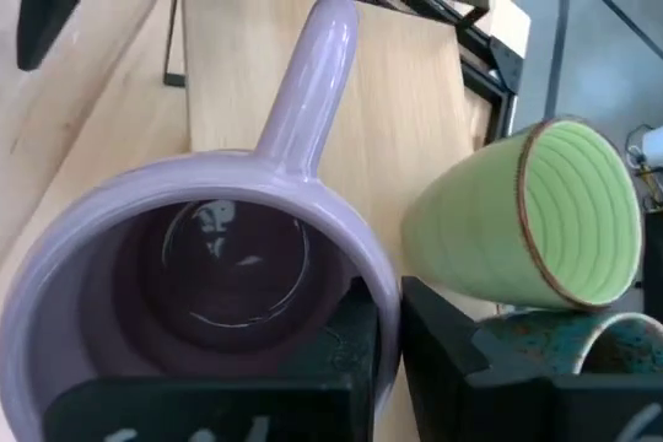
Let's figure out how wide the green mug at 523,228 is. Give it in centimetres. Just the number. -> 7.7
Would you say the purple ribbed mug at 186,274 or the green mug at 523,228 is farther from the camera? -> green mug
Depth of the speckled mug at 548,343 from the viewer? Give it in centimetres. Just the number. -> 15.7
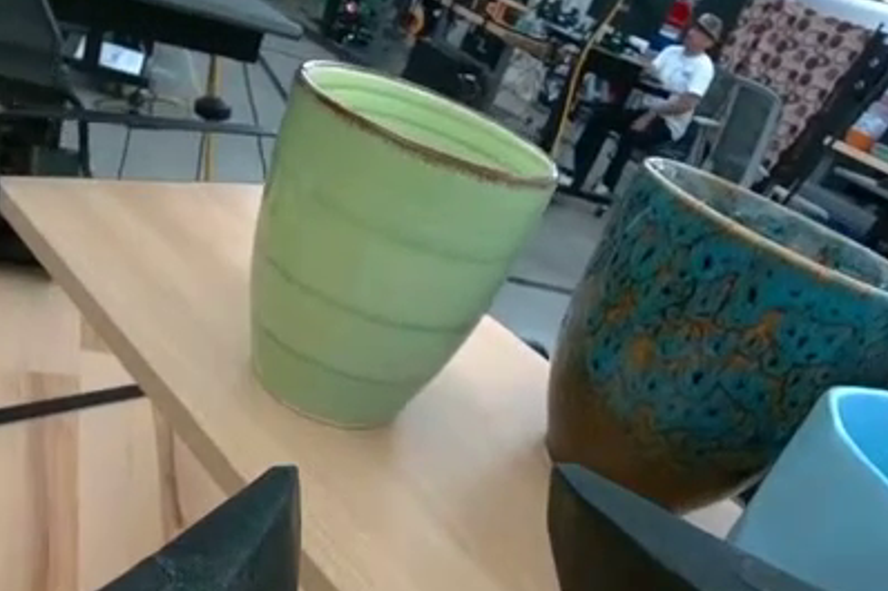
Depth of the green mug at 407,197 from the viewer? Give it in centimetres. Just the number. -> 20.0
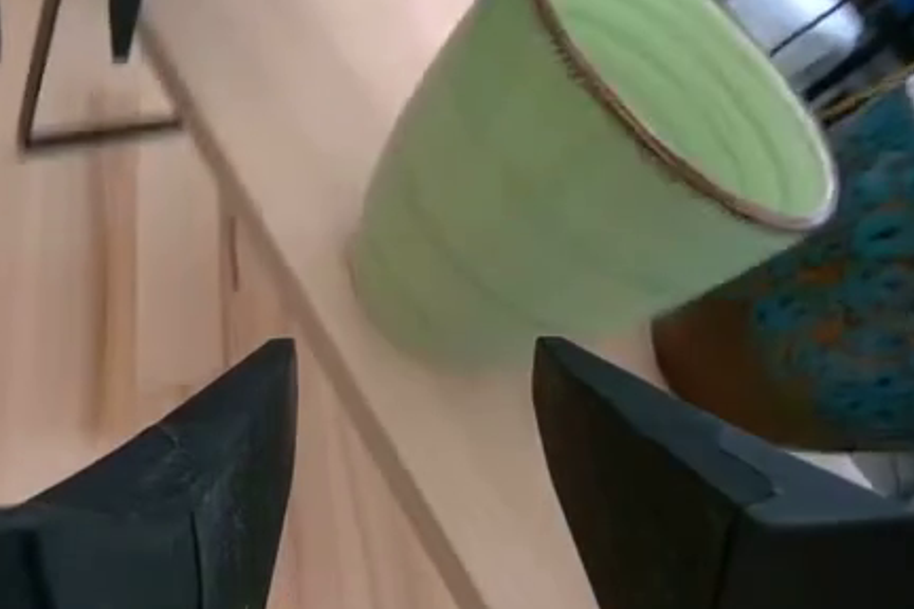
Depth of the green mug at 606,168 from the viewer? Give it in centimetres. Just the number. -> 13.1
